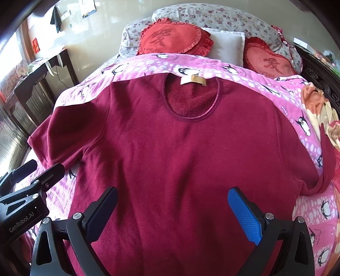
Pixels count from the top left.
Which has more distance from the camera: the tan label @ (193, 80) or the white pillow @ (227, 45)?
the white pillow

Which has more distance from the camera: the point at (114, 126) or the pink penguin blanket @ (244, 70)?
the pink penguin blanket @ (244, 70)

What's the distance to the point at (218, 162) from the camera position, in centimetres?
17.8cm

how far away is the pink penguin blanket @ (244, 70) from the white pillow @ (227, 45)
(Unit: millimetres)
383mm

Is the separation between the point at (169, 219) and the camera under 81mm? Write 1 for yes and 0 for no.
0

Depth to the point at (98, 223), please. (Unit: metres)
0.069m

